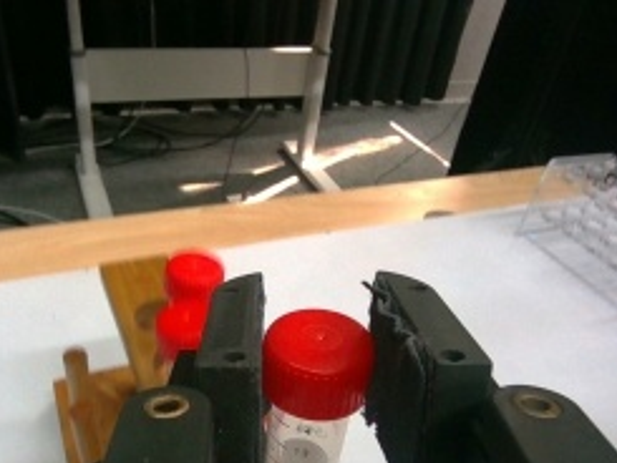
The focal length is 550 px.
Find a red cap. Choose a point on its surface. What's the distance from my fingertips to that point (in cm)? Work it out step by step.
Where the fingertips would meet: at (313, 339), depth ≈ 11.4 cm
Red cap: at (316, 343), depth ≈ 9.2 cm
Forward = object depth - fingertip depth = 9.2 - 11.4 = -2.2 cm
Right of the fingertips ≈ -0.1 cm
Down from the fingertips ≈ -0.1 cm
Distance = √(forward² + right² + down²) = √((-2.2)² + (-0.1)² + (-0.1)²) = 2.2 cm
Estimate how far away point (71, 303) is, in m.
0.366
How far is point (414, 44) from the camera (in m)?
2.376
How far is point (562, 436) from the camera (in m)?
0.064
